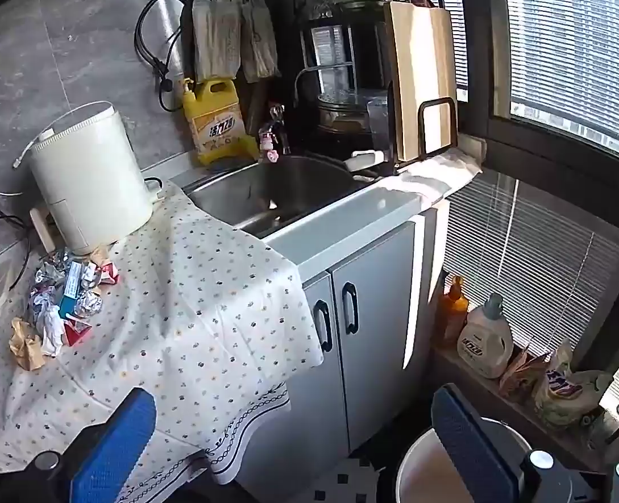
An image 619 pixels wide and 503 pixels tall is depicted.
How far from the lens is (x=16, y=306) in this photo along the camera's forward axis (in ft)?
1.801

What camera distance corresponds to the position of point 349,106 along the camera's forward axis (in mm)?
697

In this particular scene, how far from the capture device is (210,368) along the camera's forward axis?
17.17 inches

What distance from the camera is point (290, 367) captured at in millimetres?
520

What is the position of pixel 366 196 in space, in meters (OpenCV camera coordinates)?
(0.100, -0.096, 0.599)

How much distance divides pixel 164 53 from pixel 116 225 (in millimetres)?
482

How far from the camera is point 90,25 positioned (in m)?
0.597

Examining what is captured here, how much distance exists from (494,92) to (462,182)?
0.704 feet

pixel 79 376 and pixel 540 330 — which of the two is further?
pixel 540 330

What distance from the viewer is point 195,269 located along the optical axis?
0.503m

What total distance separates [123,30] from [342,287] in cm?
81.2

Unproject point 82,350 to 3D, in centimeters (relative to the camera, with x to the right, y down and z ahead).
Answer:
(-33.3, 13.9, 42.0)

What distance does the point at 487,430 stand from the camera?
7.6 cm

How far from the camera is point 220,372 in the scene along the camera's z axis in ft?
1.462

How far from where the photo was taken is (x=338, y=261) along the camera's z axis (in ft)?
1.842

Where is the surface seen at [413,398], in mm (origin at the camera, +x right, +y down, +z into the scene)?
(340, 464, 1017)

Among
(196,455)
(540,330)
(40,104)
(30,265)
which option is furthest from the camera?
(540,330)

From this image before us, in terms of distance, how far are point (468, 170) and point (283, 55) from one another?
0.558 m

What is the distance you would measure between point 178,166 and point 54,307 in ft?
1.816

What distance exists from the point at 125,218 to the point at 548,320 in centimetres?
102.4

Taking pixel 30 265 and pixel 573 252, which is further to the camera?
pixel 30 265

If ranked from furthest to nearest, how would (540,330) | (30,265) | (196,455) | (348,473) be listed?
(348,473)
(540,330)
(30,265)
(196,455)

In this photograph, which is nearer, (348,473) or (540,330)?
(540,330)
